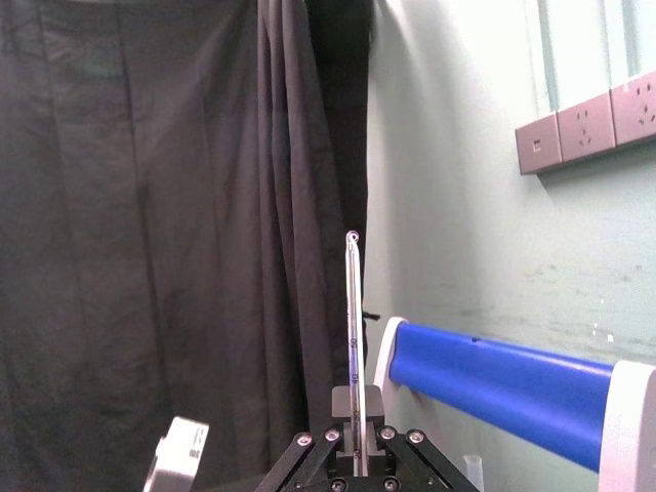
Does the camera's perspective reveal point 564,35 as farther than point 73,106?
No

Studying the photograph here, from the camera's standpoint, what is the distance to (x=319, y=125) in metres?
0.918

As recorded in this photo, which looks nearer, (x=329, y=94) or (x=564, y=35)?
(x=564, y=35)

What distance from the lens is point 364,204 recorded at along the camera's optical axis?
46.65 inches

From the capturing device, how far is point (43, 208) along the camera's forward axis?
1032 millimetres

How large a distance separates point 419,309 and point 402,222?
252 mm

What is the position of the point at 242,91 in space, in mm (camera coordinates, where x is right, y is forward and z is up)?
(-255, 1143, 458)

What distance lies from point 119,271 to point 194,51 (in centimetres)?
63.8

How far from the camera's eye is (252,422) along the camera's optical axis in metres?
1.032

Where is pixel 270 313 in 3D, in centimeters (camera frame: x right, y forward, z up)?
(-14.9, 97.4, -14.6)

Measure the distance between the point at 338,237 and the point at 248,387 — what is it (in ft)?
1.534

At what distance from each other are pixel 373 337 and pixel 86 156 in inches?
37.35

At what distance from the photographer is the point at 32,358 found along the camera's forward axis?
101.3cm

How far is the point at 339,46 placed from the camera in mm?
1180

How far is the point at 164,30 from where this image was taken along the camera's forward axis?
1108 mm

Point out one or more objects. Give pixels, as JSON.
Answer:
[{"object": "thermometer", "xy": [351, 339]}]

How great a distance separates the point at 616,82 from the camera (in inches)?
23.71

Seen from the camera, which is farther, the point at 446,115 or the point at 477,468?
the point at 446,115
